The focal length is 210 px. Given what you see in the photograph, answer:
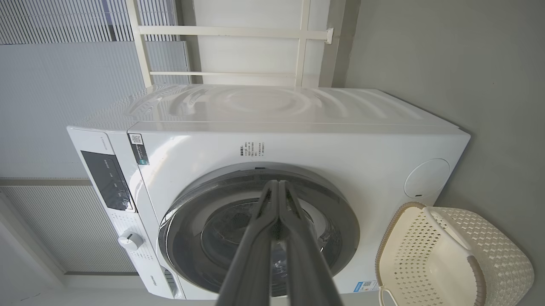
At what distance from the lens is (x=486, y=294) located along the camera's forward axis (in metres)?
0.260

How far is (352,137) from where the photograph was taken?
0.372 m

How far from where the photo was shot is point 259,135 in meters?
0.370

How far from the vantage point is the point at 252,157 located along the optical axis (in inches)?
15.20

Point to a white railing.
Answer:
(239,51)

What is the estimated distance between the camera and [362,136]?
0.372 m

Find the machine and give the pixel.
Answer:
(298, 144)

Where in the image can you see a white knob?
(129, 241)

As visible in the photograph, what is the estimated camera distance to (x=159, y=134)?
1.185 feet
